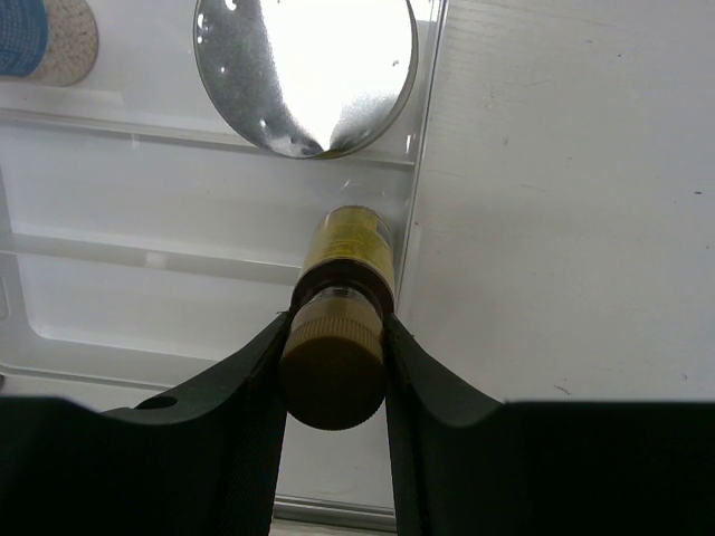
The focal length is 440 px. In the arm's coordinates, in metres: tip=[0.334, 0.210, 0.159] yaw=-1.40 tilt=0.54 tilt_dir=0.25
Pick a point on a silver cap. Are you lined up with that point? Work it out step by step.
Silver cap: pixel (305, 73)
Where the gripper would land: (339, 323)
Error right in the image ≈ -0.007 m
Error up in the image ≈ 0.076 m
Image right, in the arm's axes = (cos(yaw), sin(yaw)) = (cos(-1.40), sin(-1.40)) = (0.170, -0.985)
Image up, in the arm's axes = (-sin(yaw), cos(yaw)) = (0.985, 0.170)
Move = error right × image right + error up × image up = -0.007 × (0.170, -0.985) + 0.076 × (0.985, 0.170) = (0.074, 0.020) m
Target = tip + move = (0.334, 0.210) + (0.074, 0.020) = (0.408, 0.230) m
Distance to move = √(0.074² + 0.020²) = 0.077 m
Lined up (within 0.02 m)? 0.077 ≥ 0.02, so no
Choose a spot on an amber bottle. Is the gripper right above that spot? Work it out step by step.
Amber bottle: pixel (349, 239)
Where the gripper would land: (339, 323)
Error right in the image ≈ 0.000 m
Error up in the image ≈ 0.020 m
Image right, in the arm's axes = (cos(yaw), sin(yaw)) = (cos(-1.40), sin(-1.40)) = (0.170, -0.985)
Image up, in the arm's axes = (-sin(yaw), cos(yaw)) = (0.985, 0.170)
Move = error right × image right + error up × image up = 0.000 × (0.170, -0.985) + 0.020 × (0.985, 0.170) = (0.020, 0.003) m
Target = tip + move = (0.334, 0.210) + (0.020, 0.003) = (0.354, 0.213) m
Distance to move = √(0.020² + 0.003²) = 0.02022 m
Lined up (within 0.02 m)? 0.02022 ≥ 0.02, so no
